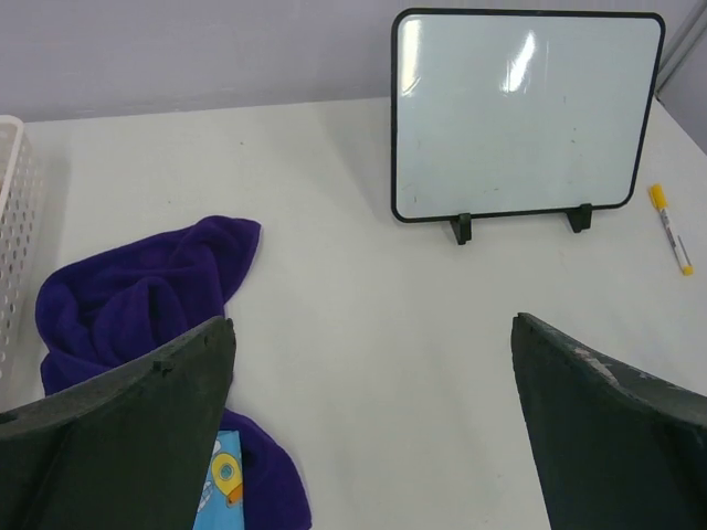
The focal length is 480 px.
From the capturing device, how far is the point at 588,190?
21.32 inches

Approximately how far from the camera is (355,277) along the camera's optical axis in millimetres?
500

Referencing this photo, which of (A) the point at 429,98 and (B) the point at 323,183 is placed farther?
(B) the point at 323,183

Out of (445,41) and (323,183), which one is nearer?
(445,41)

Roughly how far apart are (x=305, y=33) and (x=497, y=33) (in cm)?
24.4

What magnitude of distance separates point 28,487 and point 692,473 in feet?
0.287

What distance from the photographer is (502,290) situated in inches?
19.98

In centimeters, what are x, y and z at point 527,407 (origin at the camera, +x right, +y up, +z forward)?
(4.9, -4.0, 13.0)

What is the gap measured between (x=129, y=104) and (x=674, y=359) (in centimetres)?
69.5

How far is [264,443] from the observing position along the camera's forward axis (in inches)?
14.40

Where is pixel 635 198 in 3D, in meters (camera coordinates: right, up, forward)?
(0.376, 0.089, 0.613)

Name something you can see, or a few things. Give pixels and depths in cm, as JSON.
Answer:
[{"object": "whiteboard", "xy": [527, 116], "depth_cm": 49.6}]

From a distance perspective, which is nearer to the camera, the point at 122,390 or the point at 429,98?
the point at 122,390

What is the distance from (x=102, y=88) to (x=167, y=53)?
0.302 ft

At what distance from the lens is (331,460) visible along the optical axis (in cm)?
39.6

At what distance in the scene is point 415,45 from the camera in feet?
1.486

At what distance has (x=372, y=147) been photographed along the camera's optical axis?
61.4cm

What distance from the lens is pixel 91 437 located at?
76 millimetres
